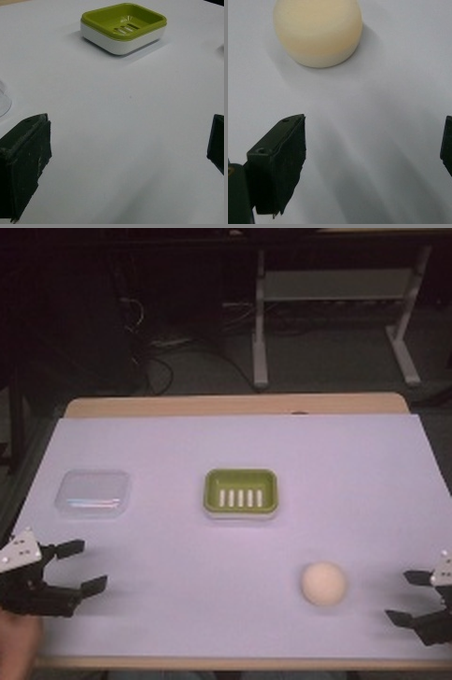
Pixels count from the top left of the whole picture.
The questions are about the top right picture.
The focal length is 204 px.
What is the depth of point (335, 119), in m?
0.143
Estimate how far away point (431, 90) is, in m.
0.148
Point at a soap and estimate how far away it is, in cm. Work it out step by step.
Location: (317, 29)
Opposite edges: (277, 33), (361, 33)
Span in the image = 361 - 277 = 84 px
Actual span: about 6.1 cm
Depth = focal length * actual span / span in the image = 204 * 6.1 / 84 = 14.8 cm
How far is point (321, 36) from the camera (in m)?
0.138
